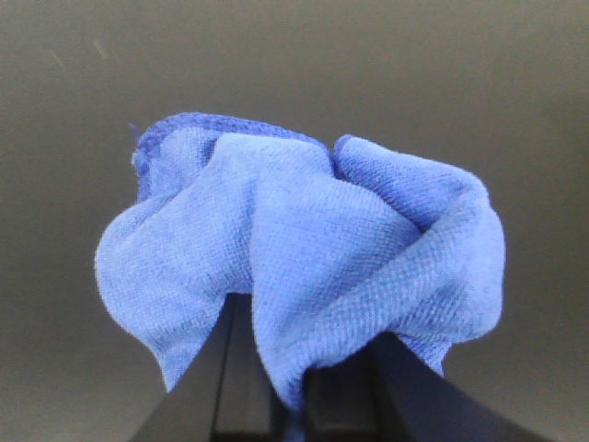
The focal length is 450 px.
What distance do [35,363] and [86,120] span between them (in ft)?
0.682

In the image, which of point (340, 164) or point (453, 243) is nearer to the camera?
point (453, 243)

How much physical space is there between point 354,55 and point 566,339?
31.3 cm

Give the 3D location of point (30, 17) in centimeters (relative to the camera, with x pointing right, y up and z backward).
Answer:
(-26.9, 19.3, -47.2)

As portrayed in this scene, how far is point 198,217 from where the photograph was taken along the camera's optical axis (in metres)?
0.115

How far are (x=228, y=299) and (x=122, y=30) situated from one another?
17.35 inches

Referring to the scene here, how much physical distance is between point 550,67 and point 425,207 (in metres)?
0.453

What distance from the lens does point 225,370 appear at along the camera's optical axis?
0.269 ft

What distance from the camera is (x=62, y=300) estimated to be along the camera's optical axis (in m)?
0.327

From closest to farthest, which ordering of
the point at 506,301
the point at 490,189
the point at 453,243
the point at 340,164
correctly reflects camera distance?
the point at 453,243, the point at 340,164, the point at 506,301, the point at 490,189

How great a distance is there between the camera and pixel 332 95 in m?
0.436

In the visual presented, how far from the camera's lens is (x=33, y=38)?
1.501 feet

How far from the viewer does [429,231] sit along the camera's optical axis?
10.0cm

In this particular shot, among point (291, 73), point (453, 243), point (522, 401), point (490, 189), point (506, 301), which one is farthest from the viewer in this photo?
point (291, 73)

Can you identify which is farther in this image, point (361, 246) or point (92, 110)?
point (92, 110)

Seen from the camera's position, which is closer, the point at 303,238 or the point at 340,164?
the point at 303,238

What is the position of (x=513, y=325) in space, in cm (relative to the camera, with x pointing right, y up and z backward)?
(16.1, -8.8, -33.5)

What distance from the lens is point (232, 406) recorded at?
73mm

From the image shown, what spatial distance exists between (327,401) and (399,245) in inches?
1.59

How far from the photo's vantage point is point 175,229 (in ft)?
0.364

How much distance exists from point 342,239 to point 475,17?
0.493 meters

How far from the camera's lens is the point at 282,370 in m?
0.081

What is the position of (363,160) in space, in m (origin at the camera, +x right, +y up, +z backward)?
(0.019, 0.012, -0.119)
